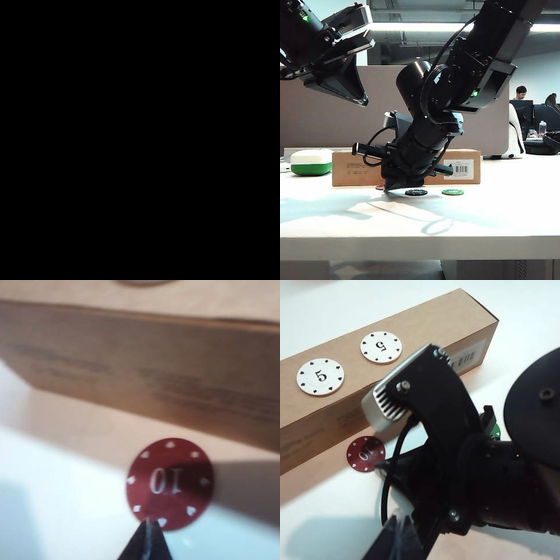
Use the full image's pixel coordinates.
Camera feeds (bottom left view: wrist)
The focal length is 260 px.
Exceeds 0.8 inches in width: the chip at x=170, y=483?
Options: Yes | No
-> Yes
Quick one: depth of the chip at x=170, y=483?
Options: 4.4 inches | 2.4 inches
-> 4.4 inches
